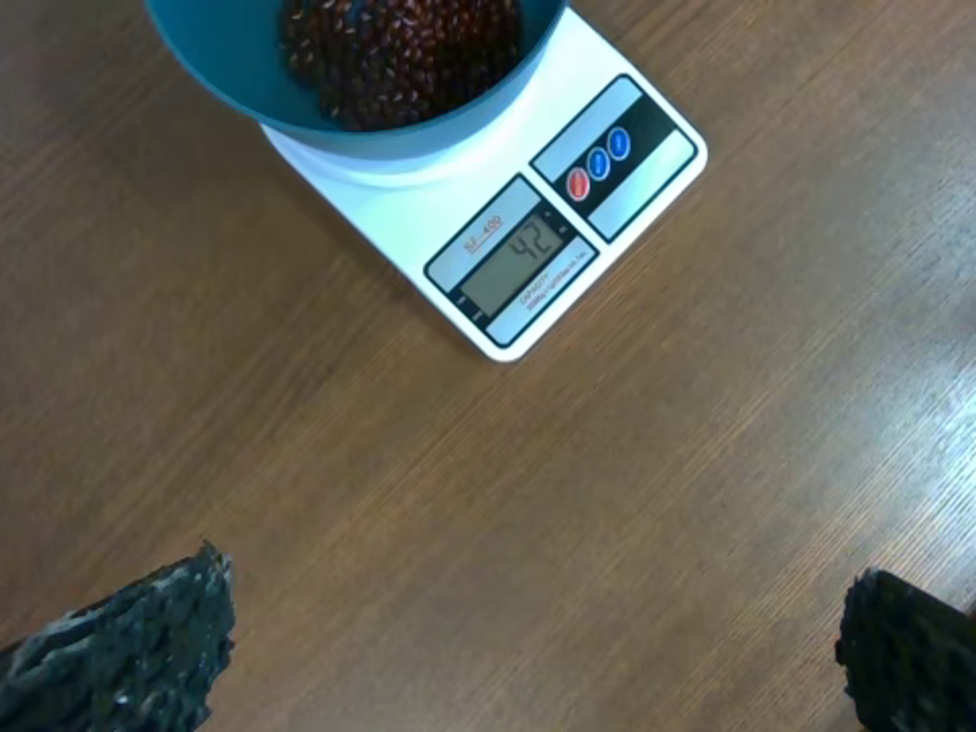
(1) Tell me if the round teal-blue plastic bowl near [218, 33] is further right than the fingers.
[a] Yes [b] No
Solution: b
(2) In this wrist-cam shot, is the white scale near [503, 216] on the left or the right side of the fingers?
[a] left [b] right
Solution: a
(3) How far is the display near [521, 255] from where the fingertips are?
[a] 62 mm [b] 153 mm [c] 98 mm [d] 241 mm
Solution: d
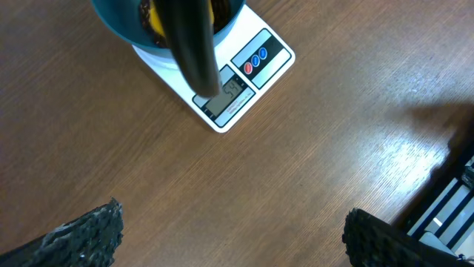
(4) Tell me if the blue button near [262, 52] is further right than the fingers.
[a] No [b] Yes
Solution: b
